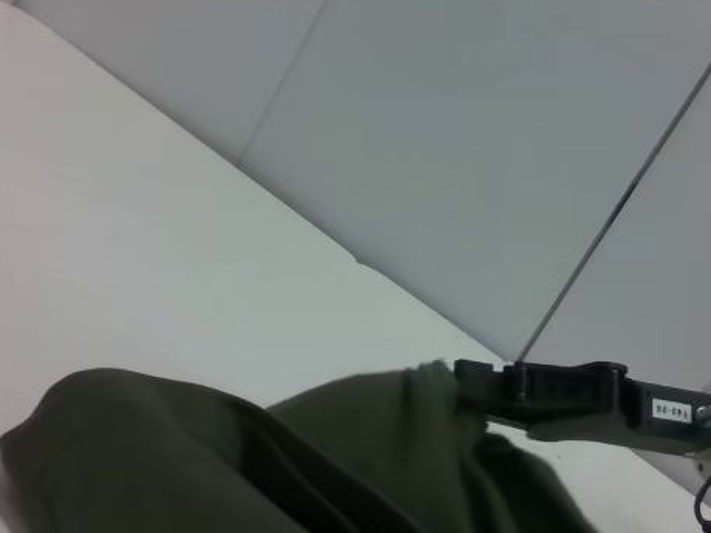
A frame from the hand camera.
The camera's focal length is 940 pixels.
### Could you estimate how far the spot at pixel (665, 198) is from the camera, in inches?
I'd estimate 32.8 in.

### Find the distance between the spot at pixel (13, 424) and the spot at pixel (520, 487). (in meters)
I get 0.262 m.

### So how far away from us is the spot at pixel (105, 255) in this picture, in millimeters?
Its depth is about 578 mm.

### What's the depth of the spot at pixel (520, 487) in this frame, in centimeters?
I'd say 49.9 cm.

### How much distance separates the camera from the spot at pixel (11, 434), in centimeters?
Roughly 33.9 cm.

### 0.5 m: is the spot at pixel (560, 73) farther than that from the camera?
Yes

